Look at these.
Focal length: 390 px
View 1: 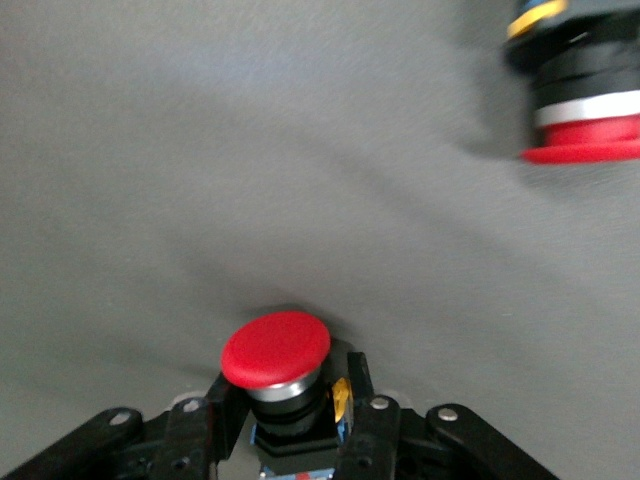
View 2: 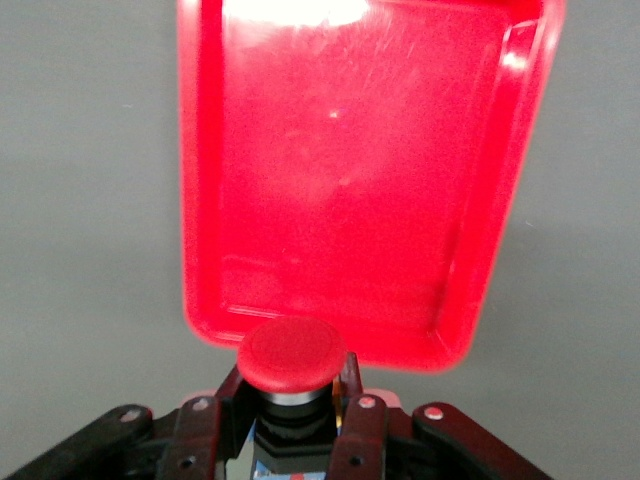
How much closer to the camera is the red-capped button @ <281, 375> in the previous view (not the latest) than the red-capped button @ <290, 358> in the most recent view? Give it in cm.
2.0 cm

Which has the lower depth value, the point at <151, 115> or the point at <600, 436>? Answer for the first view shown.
the point at <151, 115>

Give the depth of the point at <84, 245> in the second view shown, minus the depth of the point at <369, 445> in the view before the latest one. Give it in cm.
27.6 cm

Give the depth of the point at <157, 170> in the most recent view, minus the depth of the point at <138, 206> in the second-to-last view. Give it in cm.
19.2 cm

